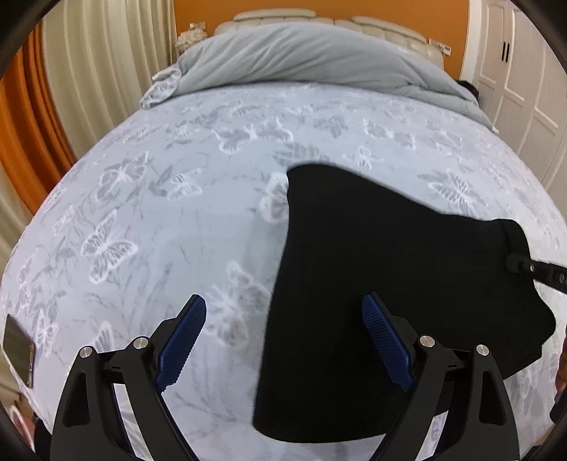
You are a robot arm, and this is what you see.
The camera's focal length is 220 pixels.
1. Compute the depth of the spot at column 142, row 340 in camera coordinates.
Roughly 66mm.
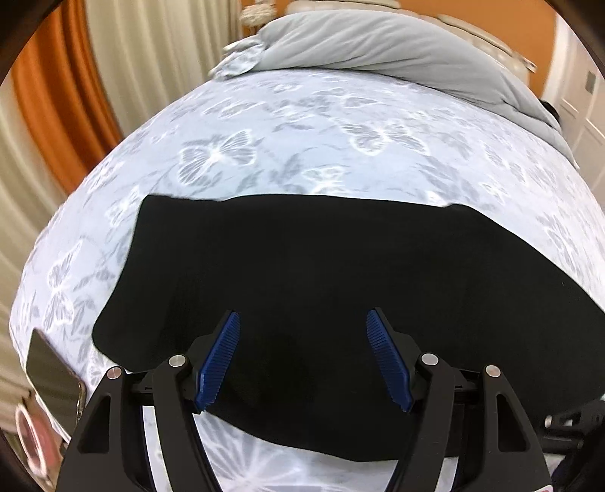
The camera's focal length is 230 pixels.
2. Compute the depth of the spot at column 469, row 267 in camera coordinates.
Roughly 173mm.
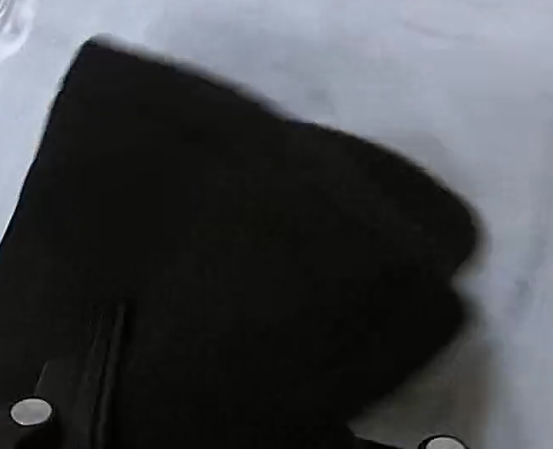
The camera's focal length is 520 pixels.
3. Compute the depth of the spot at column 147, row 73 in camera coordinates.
Roughly 136mm.
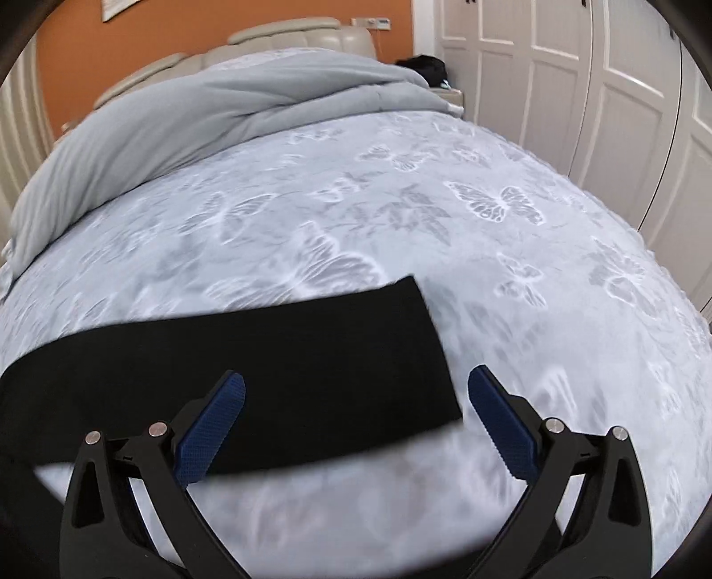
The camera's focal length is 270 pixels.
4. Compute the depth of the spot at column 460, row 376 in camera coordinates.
Roughly 166mm.
